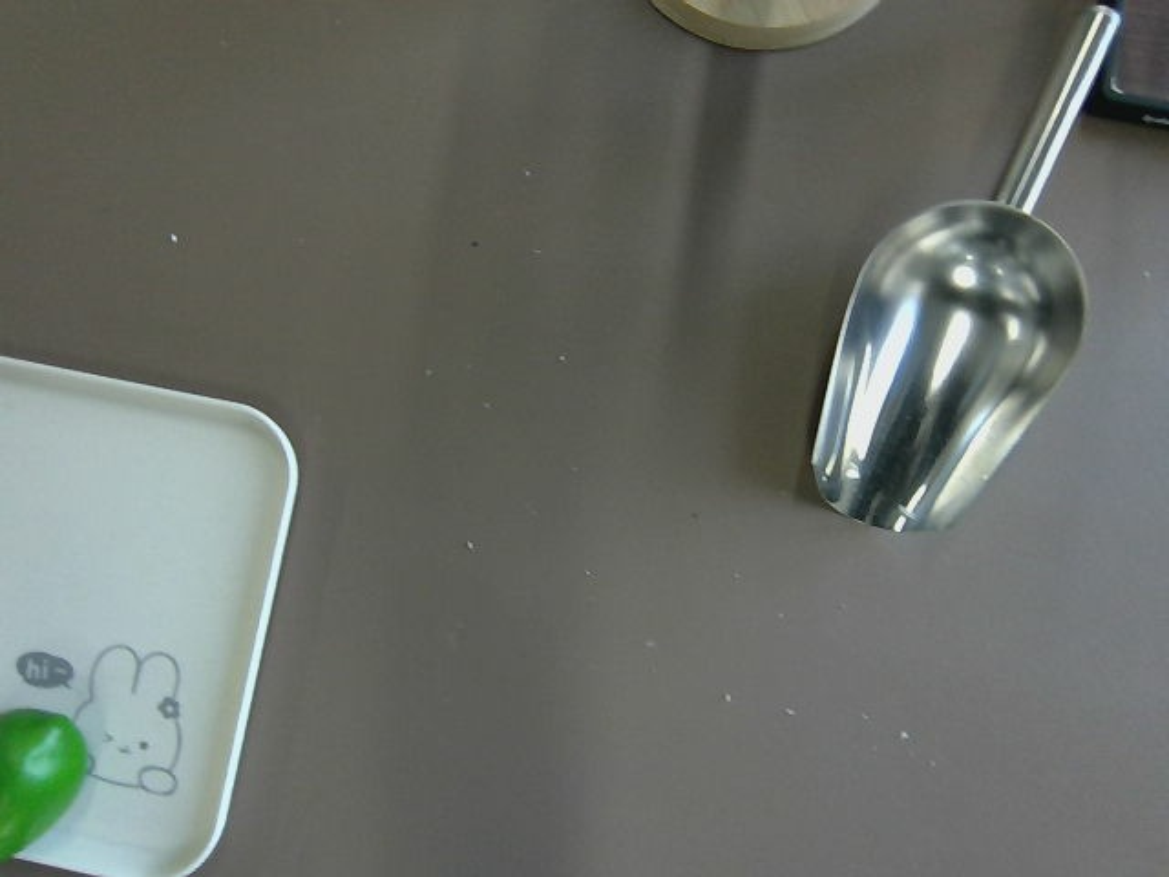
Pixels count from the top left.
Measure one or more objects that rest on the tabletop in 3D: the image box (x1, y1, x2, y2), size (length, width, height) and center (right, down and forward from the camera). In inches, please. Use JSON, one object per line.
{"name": "metal scoop", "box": [813, 5, 1120, 532], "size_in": [10.1, 3.6, 1.6], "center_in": [6.9, -3.3, 15.0]}

